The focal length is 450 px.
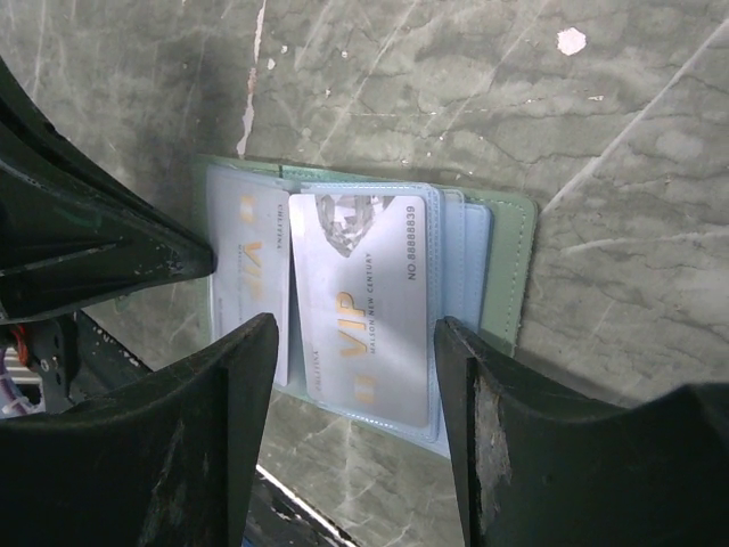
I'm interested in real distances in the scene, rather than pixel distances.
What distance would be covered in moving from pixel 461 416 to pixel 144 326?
23.5cm

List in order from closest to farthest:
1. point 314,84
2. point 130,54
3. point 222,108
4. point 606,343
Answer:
point 606,343, point 314,84, point 222,108, point 130,54

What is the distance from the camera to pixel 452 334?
0.122 meters

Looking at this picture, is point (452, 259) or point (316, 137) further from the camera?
point (316, 137)

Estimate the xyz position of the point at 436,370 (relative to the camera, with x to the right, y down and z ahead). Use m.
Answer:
(0.021, 0.032, 0.145)

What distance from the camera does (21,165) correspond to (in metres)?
0.151

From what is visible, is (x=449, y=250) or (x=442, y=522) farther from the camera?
(x=442, y=522)

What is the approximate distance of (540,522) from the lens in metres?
0.065

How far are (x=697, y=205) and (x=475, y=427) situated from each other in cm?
8.3

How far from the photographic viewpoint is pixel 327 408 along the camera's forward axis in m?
0.192

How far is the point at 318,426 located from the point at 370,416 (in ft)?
0.149

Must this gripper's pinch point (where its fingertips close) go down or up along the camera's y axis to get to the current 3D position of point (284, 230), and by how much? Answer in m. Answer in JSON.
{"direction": "up", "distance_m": 0.032}

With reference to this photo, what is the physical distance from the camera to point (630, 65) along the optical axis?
0.115 meters

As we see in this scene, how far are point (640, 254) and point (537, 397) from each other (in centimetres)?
7.0

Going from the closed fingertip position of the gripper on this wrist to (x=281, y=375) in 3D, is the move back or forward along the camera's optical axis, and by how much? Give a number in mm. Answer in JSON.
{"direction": "forward", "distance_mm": 51}

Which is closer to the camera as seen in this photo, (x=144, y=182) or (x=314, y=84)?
(x=314, y=84)

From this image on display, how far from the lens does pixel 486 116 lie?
13.8 cm

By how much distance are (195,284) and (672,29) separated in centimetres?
22.1

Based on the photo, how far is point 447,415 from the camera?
12.6cm

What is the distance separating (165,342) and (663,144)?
0.260m

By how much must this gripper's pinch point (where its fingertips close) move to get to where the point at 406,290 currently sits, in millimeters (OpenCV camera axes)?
(14, -10, 3)

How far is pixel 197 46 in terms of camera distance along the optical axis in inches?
7.75

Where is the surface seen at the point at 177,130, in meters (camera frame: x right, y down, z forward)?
(-0.095, -0.068, 0.217)

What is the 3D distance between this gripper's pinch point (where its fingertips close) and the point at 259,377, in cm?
4.0

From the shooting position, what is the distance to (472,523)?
9.8cm

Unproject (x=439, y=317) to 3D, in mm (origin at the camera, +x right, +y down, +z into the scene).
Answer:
(22, 16, 151)

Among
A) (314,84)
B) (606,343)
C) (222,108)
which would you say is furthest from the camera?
(222,108)
